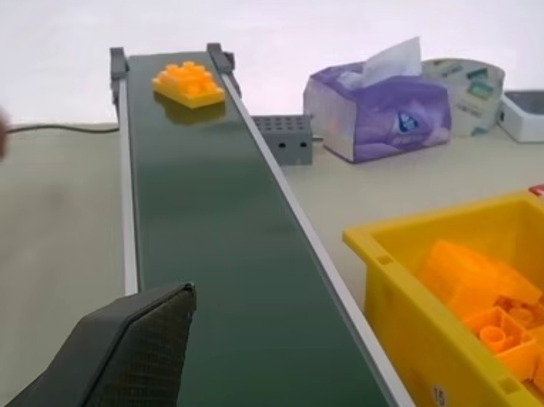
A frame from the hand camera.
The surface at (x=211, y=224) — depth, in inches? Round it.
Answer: 12 in
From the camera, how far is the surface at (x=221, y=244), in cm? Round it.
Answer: 28 cm
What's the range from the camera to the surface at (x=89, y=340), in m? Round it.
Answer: 0.07 m
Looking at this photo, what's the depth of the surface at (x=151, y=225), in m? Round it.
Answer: 0.29 m
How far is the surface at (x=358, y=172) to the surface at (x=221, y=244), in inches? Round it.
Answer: 11 in
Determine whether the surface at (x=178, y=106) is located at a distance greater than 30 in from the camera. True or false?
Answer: False
